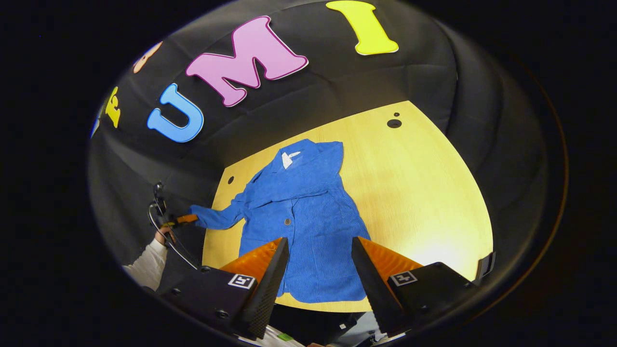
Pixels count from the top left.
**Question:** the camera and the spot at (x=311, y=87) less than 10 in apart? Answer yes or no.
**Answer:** No.

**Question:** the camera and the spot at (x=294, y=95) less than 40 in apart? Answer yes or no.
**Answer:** Yes.

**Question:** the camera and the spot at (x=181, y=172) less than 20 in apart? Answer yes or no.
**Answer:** No.

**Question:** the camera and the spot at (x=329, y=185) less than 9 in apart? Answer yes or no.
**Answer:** No.

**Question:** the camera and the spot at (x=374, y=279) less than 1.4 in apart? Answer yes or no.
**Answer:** No.

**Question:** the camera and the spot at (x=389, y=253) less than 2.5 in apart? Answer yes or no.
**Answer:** No.

